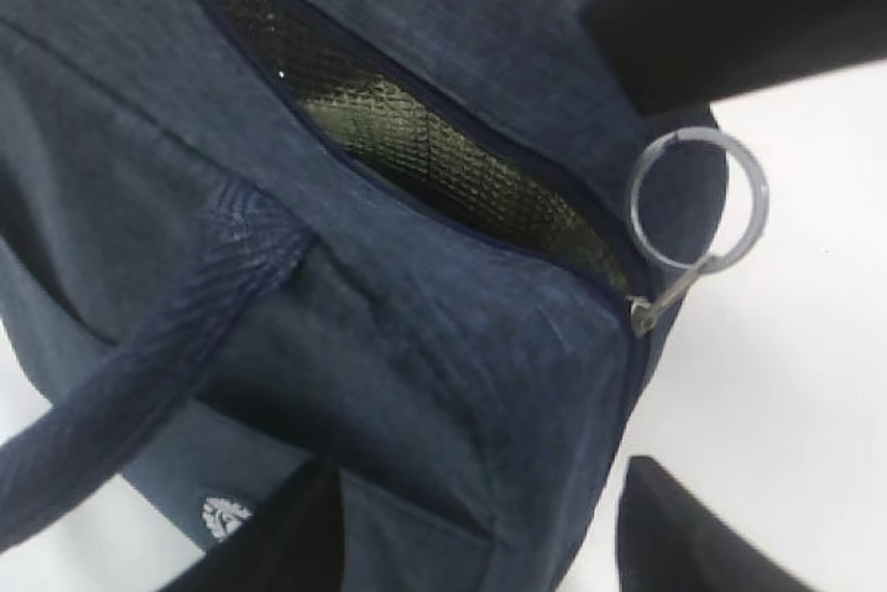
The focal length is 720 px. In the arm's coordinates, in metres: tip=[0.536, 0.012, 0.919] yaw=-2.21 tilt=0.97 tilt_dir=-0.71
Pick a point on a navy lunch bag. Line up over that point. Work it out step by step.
Navy lunch bag: at (426, 343)
Going straight down, the gripper lands at: (463, 565)
Error right in the picture ≈ -0.011 m
Error up in the picture ≈ 0.018 m
Picture right, in the arm's axes = (cos(yaw), sin(yaw)) = (cos(-2.21), sin(-2.21)) = (-0.597, -0.803)
Picture up, in the arm's axes = (-sin(yaw), cos(yaw)) = (0.803, -0.597)
Move = error right · picture right + error up · picture up = -0.011 · (-0.597, -0.803) + 0.018 · (0.803, -0.597) = (0.021, -0.002) m
New position = tip + move = (0.536, 0.012) + (0.021, -0.002) = (0.557, 0.010) m
Length of the move = √(0.021² + (-0.002)²) = 0.021 m
Already lined up (within 0.02 m)? 0.021 ≥ 0.02, so no
